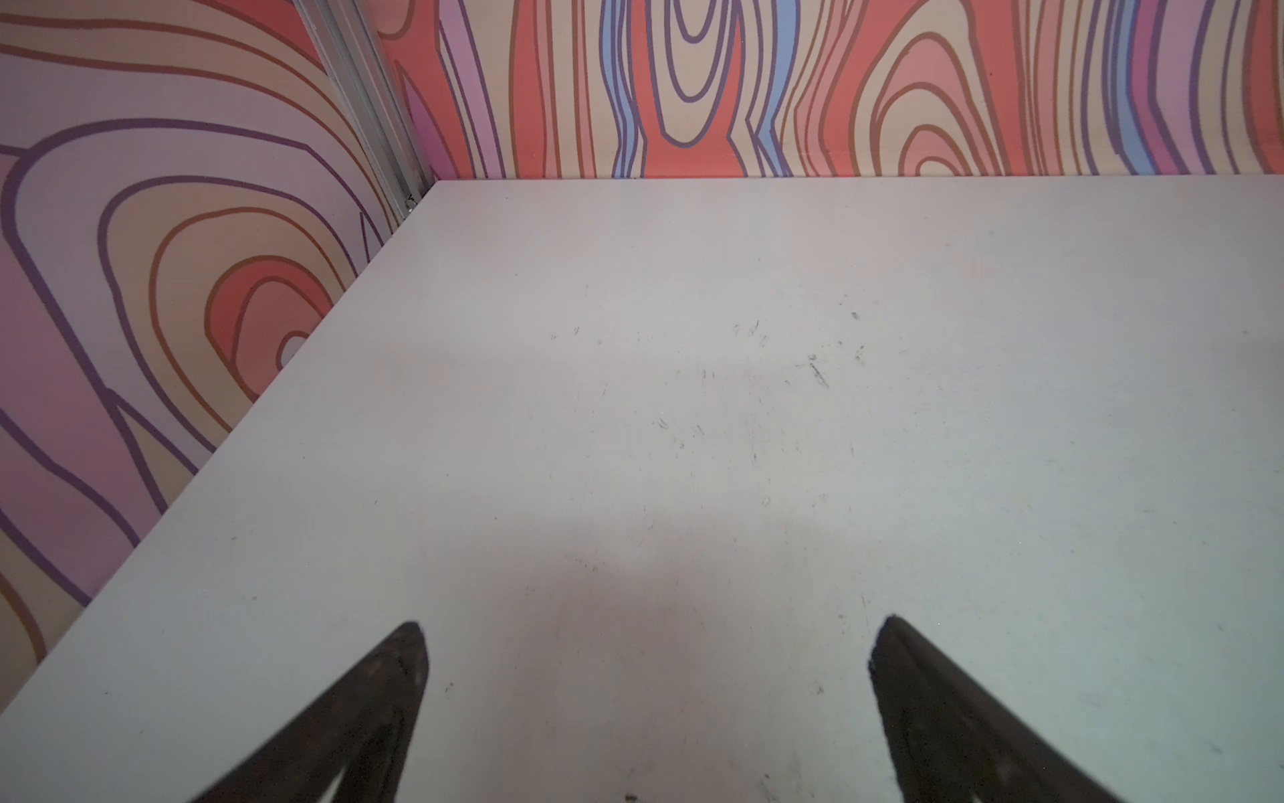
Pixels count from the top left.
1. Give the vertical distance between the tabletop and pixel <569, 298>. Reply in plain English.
Its height is 0 millimeters.
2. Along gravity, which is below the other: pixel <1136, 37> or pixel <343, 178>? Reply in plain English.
It's pixel <343, 178>.
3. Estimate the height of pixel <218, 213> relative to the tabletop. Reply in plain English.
It's 51 millimeters up.
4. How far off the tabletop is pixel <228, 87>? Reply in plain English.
Its height is 99 millimeters.
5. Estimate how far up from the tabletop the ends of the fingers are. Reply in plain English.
The drop is 73 millimeters.
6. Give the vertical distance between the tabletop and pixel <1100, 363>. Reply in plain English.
It's 0 millimeters up.
